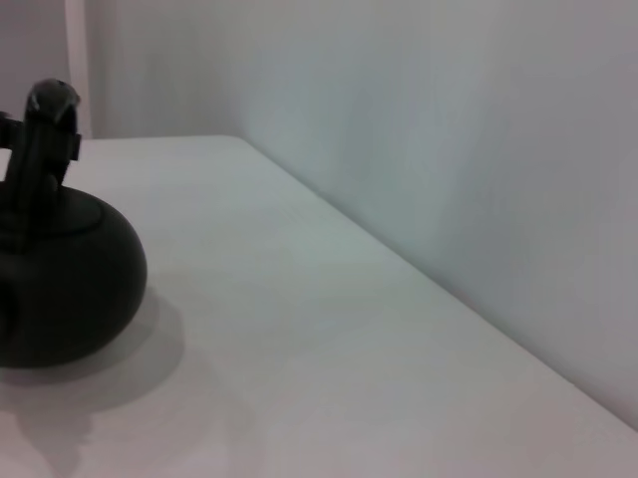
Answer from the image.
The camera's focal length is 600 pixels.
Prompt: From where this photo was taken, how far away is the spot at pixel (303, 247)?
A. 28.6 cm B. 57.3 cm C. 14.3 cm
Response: B

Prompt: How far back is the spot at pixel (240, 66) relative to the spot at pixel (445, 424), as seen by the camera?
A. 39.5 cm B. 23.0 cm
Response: A

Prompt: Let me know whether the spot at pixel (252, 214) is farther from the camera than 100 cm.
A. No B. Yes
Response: A

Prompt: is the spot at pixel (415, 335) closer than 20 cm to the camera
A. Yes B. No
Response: B

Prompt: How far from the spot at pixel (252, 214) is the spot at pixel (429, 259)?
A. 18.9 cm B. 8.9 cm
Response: A

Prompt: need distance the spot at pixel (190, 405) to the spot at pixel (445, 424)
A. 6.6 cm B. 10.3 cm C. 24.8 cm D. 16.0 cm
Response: D

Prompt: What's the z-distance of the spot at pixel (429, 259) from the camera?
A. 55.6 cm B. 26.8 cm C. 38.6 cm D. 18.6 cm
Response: A

